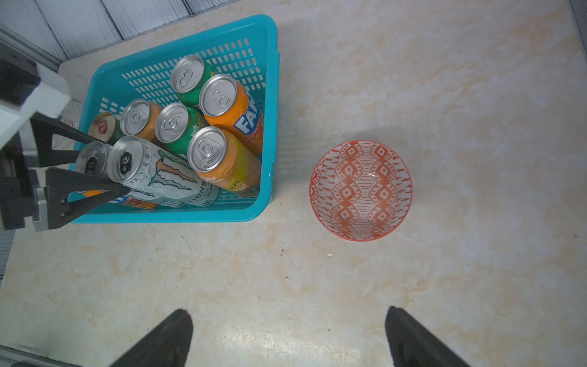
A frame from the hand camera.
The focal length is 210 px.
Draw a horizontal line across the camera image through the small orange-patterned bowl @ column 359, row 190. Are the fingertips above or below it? Below.
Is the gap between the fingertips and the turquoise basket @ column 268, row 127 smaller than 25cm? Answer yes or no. Yes.
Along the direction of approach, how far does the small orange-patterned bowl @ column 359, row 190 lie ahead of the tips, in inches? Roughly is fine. 8in.
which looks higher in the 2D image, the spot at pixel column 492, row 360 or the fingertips The fingertips.
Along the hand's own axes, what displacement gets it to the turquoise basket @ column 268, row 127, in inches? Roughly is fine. Left 1in, up 2in and forward 7in.
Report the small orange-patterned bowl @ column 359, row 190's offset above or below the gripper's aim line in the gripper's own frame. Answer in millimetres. Down 35mm.
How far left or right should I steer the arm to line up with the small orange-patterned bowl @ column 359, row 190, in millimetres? Right 94mm.
